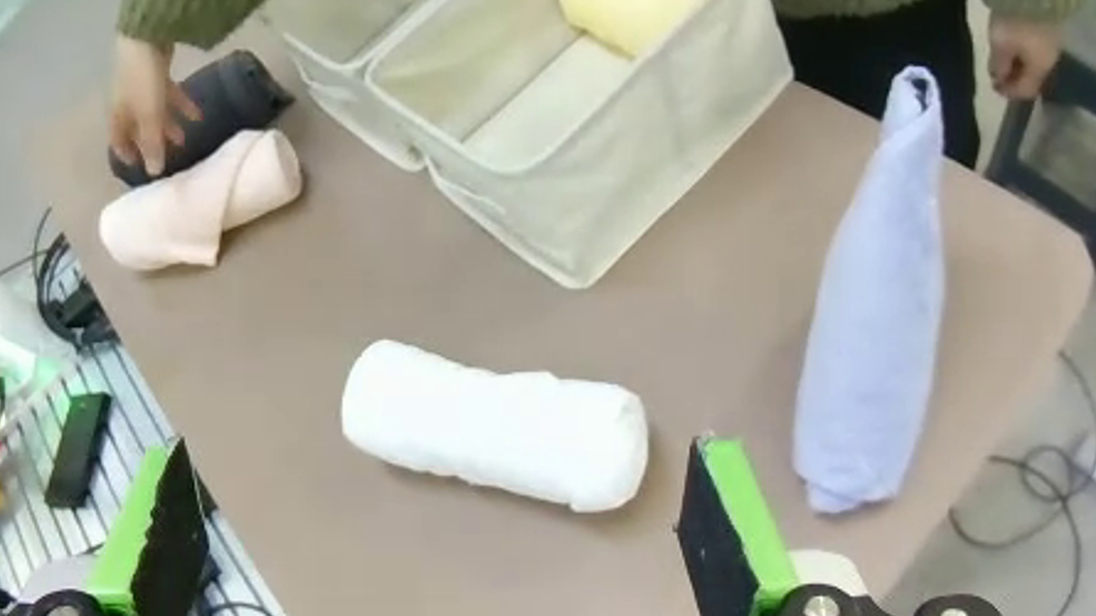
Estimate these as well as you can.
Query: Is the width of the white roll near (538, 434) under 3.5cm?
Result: no
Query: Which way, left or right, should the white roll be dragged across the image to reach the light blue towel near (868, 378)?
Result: right
